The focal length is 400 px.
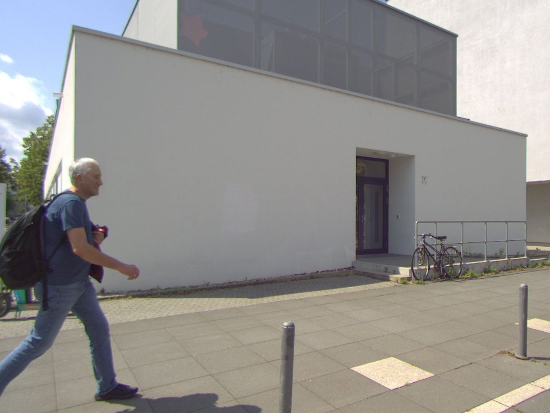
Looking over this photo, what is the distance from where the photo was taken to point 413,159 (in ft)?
37.1

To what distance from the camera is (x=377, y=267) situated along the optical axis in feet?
29.9

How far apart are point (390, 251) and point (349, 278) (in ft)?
11.5

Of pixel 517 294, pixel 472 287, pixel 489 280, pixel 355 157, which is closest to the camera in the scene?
pixel 517 294

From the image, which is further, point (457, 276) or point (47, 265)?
point (457, 276)

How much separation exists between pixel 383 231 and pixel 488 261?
3.28 meters

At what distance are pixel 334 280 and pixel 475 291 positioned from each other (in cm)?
269

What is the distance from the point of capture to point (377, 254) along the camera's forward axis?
10.7 metres

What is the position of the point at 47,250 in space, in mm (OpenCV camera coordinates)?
(-1541, 295, 2906)

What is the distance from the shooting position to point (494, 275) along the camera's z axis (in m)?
8.74

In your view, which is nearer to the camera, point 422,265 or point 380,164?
point 422,265

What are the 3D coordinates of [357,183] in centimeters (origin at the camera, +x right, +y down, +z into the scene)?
(246, -66, 1164)

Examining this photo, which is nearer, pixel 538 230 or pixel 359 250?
pixel 359 250

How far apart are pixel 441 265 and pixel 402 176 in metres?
3.66

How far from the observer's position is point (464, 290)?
23.0 feet

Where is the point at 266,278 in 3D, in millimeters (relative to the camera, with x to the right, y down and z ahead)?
(-149, 1435, 8312)

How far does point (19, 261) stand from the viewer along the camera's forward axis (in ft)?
9.22

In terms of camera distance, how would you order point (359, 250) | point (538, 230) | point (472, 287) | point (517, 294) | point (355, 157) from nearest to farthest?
point (517, 294), point (472, 287), point (359, 250), point (355, 157), point (538, 230)

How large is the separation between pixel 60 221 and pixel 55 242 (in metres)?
0.19

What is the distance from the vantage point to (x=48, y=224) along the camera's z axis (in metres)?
2.79

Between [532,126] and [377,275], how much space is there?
14.8m

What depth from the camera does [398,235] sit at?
38.3ft

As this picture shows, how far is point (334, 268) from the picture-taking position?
9.20 metres
